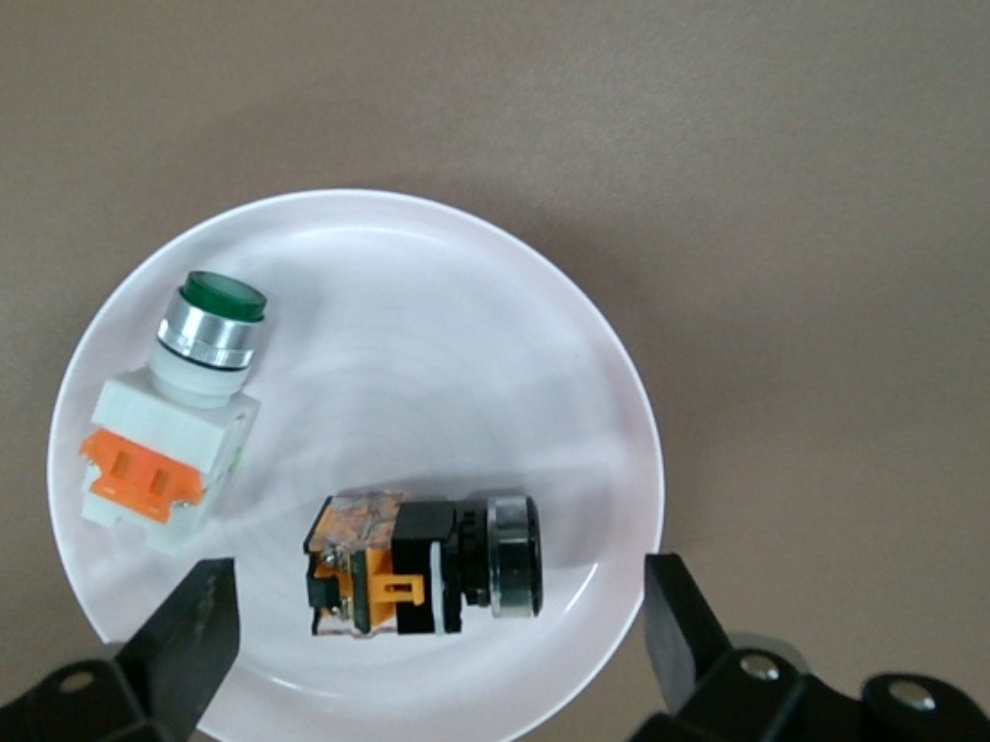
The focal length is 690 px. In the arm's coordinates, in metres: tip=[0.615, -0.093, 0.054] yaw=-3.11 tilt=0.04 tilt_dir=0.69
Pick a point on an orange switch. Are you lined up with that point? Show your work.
Orange switch: at (421, 560)
Spot straight below the gripper: (456, 475)
Offset right in the picture ≈ -0.008 m
Offset up in the picture ≈ -0.013 m
Picture right, in the arm's axes = (cos(yaw), sin(yaw)) = (cos(-3.11), sin(-3.11)) = (-1.000, -0.032)
Picture up, in the arm's axes = (-sin(yaw), cos(yaw)) = (0.032, -1.000)
Move = offset right × picture right + offset up × picture up = -0.008 × (-1.000, -0.032) + (-0.013) × (0.032, -1.000) = (0.008, 0.013) m
Goal = tip + move = (0.615, -0.093) + (0.008, 0.013) = (0.623, -0.080) m
Length of the move = √(0.008² + 0.013²) = 0.015 m
Lined up (within 0.02 m)? 0.015 < 0.02, so yes
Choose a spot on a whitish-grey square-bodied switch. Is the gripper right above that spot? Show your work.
Whitish-grey square-bodied switch: at (175, 416)
Spot straight below the gripper: (456, 475)
Offset right in the picture ≈ -0.076 m
Offset up in the picture ≈ 0.028 m
Picture right, in the arm's axes = (cos(yaw), sin(yaw)) = (cos(-3.11), sin(-3.11)) = (-1.000, -0.032)
Picture up, in the arm's axes = (-sin(yaw), cos(yaw)) = (0.032, -1.000)
Move = offset right × picture right + offset up × picture up = -0.076 × (-1.000, -0.032) + 0.028 × (0.032, -1.000) = (0.077, -0.026) m
Goal = tip + move = (0.615, -0.093) + (0.077, -0.026) = (0.692, -0.119) m
Length of the move = √(0.077² + (-0.026)²) = 0.081 m
Lined up (within 0.02 m)? 0.081 ≥ 0.02, so no
